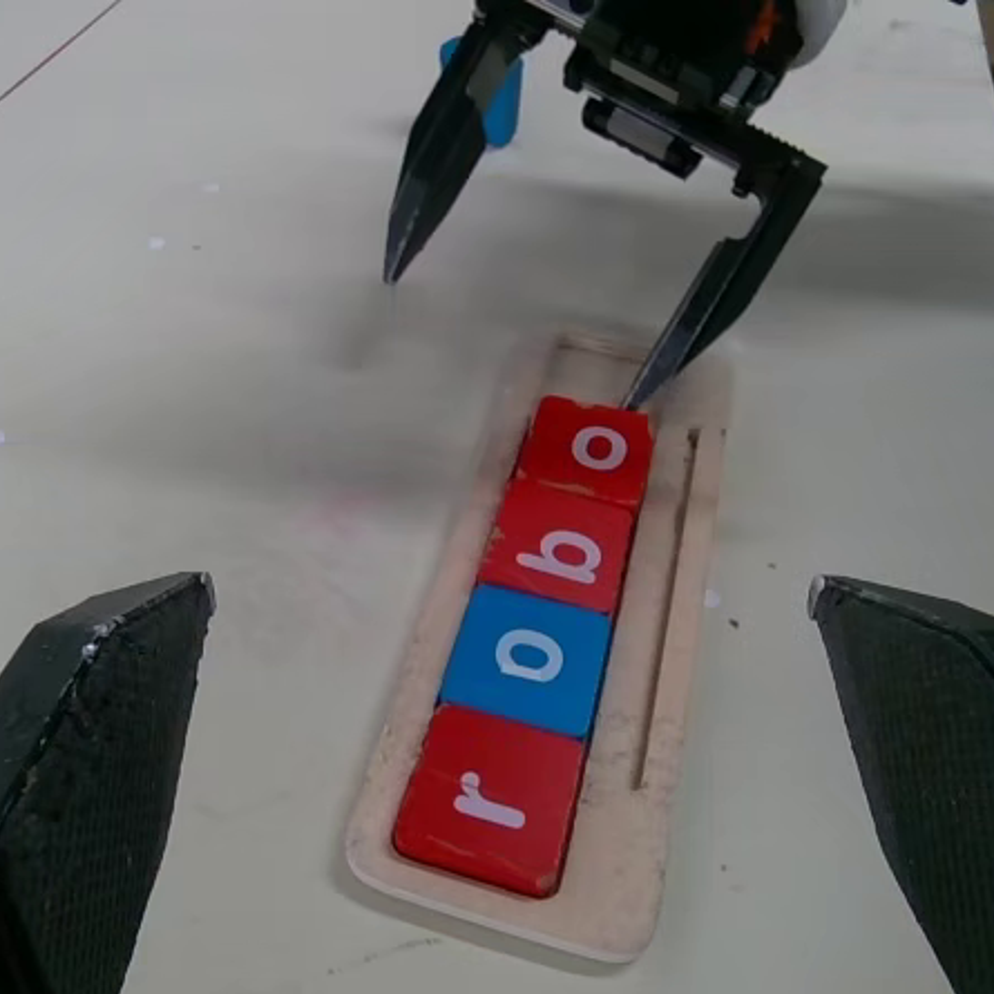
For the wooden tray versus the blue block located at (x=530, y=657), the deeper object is the blue block.
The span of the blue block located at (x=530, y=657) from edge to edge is 3 centimeters.
